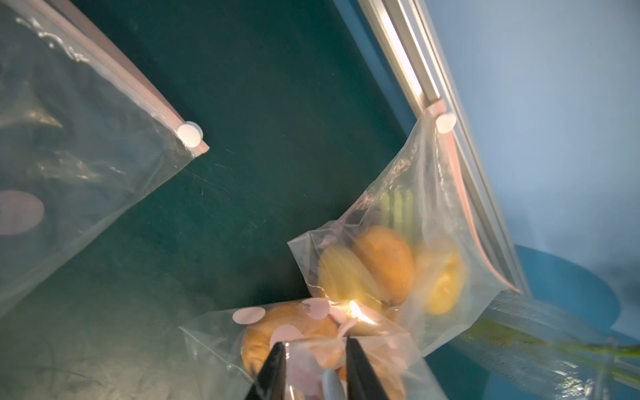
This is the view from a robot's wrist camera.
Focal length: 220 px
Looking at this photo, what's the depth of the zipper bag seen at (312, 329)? Around 15.5 centimetres.
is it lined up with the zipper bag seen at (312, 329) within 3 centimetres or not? No
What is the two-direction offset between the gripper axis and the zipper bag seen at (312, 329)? 0.2 centimetres left and 4.8 centimetres down.
